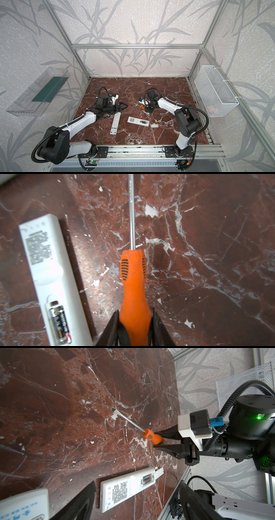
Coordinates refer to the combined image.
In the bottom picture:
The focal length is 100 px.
Whether the dark batteries at column 147, row 478 is to the gripper's right. Yes.
Whether the orange screwdriver handle at column 153, row 437 is to the gripper's right. Yes.
In the direction the gripper is pointing, how far off is the dark batteries at column 147, row 478? 13.3 centimetres.
How far ahead of the fingertips is the orange screwdriver handle at column 153, row 437, measured along the gripper's pointing direction? 14.7 centimetres.
